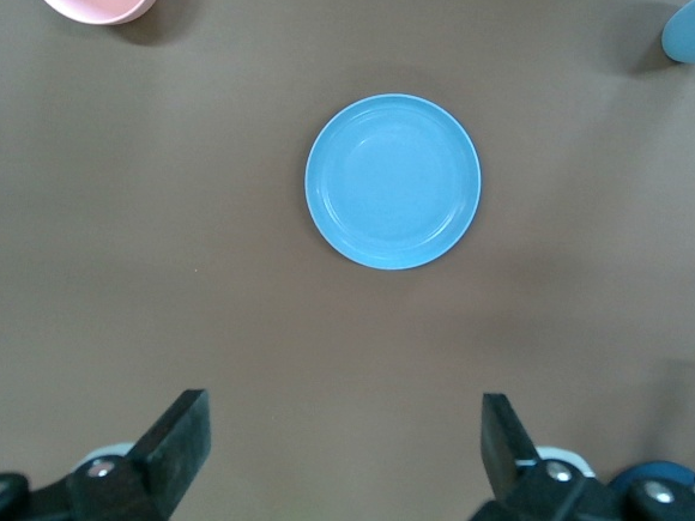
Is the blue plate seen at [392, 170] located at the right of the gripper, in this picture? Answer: Yes.
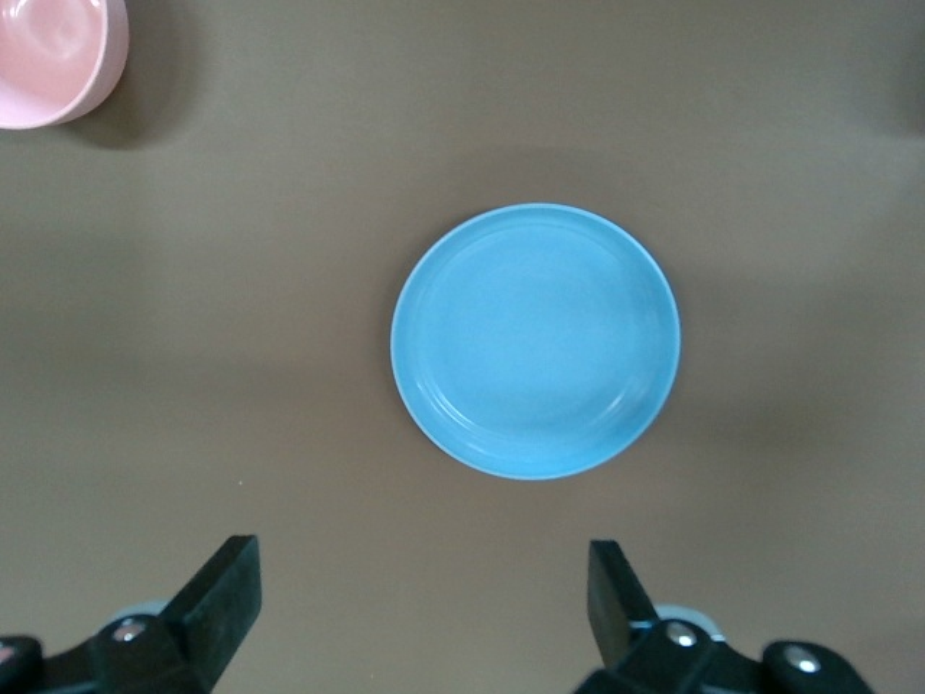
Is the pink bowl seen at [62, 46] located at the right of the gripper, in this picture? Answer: No.
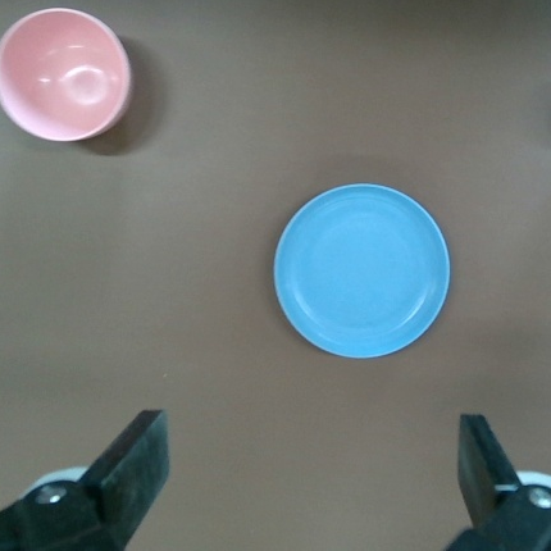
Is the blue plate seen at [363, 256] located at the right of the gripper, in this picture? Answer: Yes.
